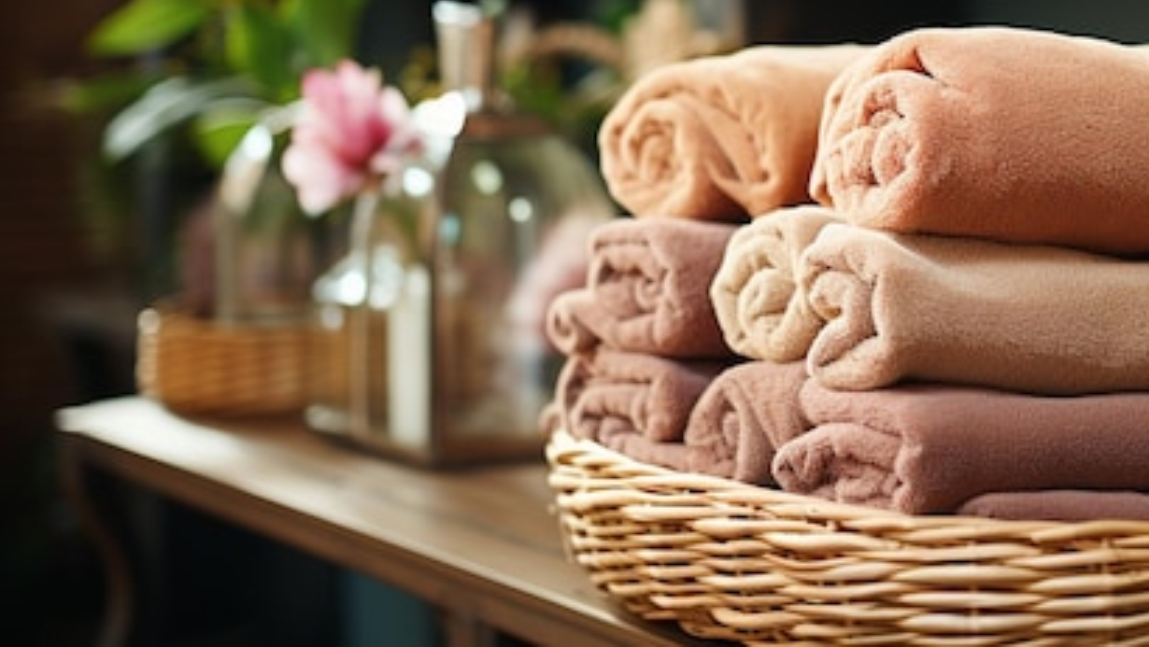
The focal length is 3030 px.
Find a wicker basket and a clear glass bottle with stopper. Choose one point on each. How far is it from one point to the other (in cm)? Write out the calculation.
Wicker basket: at (222, 365), depth ≈ 218.7 cm
Clear glass bottle with stopper: at (458, 273), depth ≈ 198.4 cm
Offset across the image ≈ 21.2 cm
Depth offset = 218.7 - 198.4 = 20.3 cm
Straight-line distance = √(offset across the image² + depth offset²) = √(21.2² + 20.3²) = 29.4 cm
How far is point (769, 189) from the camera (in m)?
1.587
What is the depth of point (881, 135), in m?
1.455
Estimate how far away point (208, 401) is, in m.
2.186
